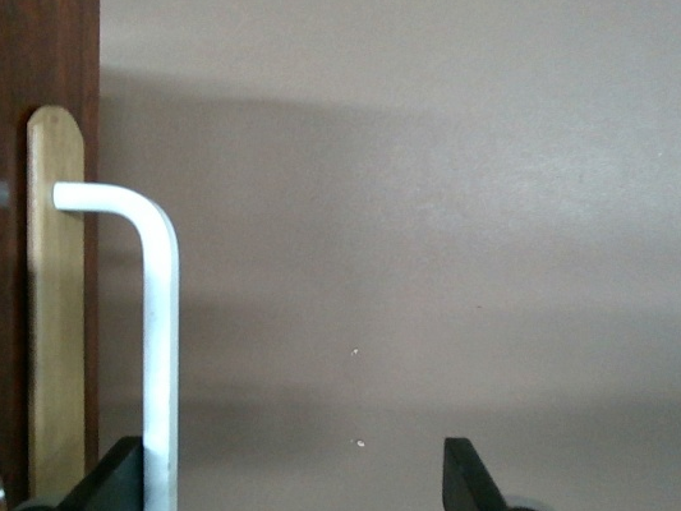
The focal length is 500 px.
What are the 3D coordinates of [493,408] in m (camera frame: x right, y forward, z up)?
(0.090, 0.288, -0.090)

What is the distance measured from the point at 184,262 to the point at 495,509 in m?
0.216

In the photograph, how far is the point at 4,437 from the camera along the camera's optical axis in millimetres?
120

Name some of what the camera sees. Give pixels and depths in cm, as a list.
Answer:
- pale wooden strip [54, 311]: 13.4 cm

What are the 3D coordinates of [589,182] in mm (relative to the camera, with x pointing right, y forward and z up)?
(143, 289, 42)

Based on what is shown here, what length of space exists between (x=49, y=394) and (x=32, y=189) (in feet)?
0.183

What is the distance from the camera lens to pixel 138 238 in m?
0.279

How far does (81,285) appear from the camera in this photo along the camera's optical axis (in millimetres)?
144

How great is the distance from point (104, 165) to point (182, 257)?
0.068 meters

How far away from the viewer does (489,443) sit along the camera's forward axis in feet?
0.943

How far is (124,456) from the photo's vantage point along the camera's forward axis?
0.130 meters

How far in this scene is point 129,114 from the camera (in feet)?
0.914

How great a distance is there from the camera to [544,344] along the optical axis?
289 millimetres

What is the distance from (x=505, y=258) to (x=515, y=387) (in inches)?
2.98

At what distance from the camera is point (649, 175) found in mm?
291
